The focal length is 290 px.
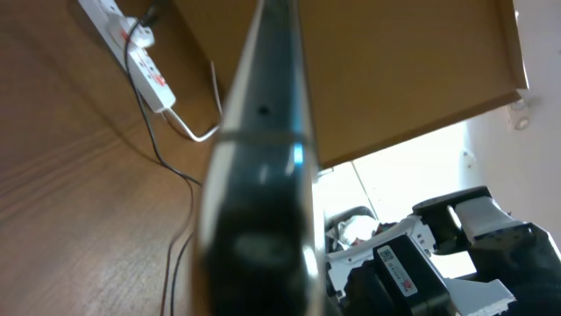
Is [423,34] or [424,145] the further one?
[424,145]

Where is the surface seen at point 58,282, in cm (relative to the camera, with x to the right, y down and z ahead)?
(-20.5, 11.4, 25.9)

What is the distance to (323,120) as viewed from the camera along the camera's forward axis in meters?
0.921

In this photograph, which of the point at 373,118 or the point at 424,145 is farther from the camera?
the point at 424,145

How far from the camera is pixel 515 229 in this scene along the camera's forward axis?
271 millimetres

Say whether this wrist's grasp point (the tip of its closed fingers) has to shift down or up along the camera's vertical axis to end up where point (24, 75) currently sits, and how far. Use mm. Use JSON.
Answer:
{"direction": "up", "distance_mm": 125}

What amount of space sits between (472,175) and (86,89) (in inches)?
134.43

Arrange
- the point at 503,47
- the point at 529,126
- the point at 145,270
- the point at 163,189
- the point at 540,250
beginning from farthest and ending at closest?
the point at 529,126
the point at 503,47
the point at 163,189
the point at 145,270
the point at 540,250

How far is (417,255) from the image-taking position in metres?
0.168

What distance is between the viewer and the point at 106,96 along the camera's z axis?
0.411 meters

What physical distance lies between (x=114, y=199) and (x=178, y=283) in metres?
0.145

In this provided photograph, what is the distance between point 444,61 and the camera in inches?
31.37

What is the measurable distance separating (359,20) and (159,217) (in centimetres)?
70.9

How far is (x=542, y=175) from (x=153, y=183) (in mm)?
3699

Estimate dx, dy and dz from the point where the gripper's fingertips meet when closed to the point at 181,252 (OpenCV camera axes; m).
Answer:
(-0.148, 0.106, 0.328)

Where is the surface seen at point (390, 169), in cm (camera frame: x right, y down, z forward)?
(115.0, 11.6, 298.9)

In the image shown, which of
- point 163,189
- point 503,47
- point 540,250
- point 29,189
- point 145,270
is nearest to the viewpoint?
point 540,250

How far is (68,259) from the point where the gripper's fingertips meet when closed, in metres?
0.281

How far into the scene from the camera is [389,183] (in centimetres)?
303.2

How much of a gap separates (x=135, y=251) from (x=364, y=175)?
289.3 cm

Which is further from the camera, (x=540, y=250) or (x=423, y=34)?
(x=423, y=34)

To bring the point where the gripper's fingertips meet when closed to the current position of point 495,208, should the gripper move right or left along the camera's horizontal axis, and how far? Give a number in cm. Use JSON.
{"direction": "right", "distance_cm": 29.5}

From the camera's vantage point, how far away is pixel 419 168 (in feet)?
9.735

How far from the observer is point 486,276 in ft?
0.854

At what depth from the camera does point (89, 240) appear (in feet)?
0.990

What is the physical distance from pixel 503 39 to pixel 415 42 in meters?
0.228

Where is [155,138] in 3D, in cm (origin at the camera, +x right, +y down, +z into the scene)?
(-21.2, -3.5, 47.9)
